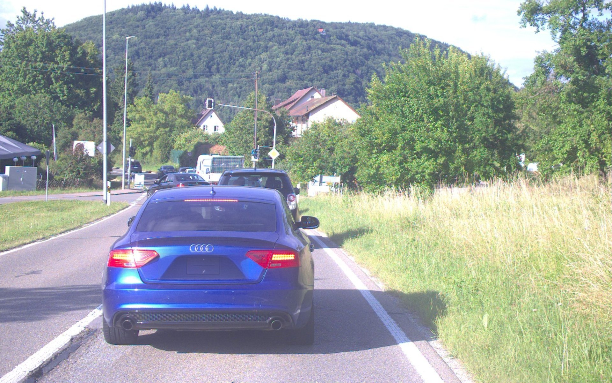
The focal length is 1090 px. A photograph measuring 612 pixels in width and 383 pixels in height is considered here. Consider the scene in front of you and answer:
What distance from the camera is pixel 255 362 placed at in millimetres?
8772

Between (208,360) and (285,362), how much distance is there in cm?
64

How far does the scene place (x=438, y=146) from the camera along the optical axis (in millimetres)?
40962

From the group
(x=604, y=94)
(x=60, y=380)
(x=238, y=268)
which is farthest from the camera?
(x=604, y=94)

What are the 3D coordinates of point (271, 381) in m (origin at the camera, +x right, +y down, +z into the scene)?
(-0.24, 1.41, 8.04)

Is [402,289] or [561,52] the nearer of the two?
[402,289]

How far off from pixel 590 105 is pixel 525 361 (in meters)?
29.7

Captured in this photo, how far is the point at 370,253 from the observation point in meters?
19.7

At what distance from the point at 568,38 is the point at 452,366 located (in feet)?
98.0

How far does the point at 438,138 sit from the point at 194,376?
3318 cm

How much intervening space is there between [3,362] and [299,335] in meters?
2.36

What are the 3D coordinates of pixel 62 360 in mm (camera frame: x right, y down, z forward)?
(-1959, 1397, 8878)

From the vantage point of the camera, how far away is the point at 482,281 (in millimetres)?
13027

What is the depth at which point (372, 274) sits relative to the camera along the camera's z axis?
16.7m

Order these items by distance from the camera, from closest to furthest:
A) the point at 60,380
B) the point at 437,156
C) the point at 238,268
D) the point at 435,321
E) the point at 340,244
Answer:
1. the point at 60,380
2. the point at 238,268
3. the point at 435,321
4. the point at 340,244
5. the point at 437,156

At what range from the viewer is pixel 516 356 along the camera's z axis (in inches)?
331

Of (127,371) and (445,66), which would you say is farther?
(445,66)

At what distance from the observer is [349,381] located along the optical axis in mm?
8143

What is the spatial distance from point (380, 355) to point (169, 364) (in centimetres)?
182

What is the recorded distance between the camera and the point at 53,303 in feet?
40.9

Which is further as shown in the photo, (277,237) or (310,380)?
(277,237)

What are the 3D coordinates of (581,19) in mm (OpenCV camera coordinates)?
(9306, -5580, 36626)

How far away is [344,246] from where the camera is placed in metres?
22.9
